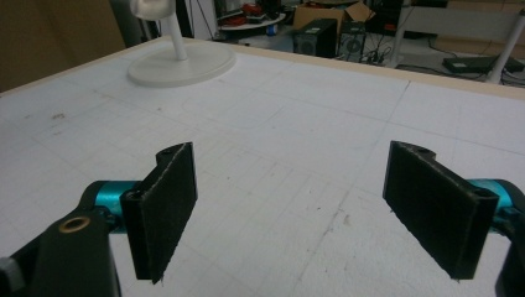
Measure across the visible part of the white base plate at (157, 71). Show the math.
True size: about 19.6 cm
Edges: (129, 75), (234, 56)
Apparent size = sqrt((234 - 129)^2 + (75 - 56)^2) = 107 px
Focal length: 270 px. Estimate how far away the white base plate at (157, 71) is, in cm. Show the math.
Distance from the camera = focal length * true size / apparent size = 270 * 19.6 / 107 = 49.5 cm
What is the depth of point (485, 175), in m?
0.25
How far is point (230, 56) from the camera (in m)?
0.52
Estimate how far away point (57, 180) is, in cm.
28.9
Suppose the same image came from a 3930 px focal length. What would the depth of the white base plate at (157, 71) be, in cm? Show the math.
Distance from the camera = focal length * true size / apparent size = 3930 * 19.6 / 107 = 719.9 cm
